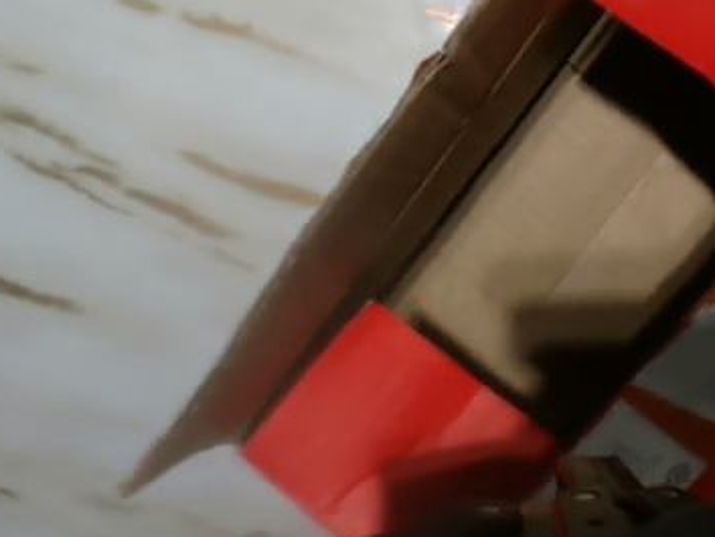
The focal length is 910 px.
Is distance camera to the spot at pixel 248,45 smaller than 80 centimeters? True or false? True
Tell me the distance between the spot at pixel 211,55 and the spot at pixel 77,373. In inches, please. Roughly 6.1 inches
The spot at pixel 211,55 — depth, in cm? Roughly 40.4 centimeters
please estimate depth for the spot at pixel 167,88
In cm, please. Roughly 40.9 centimeters
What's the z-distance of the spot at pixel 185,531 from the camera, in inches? Roughly 16.9 inches
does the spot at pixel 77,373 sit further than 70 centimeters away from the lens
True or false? False
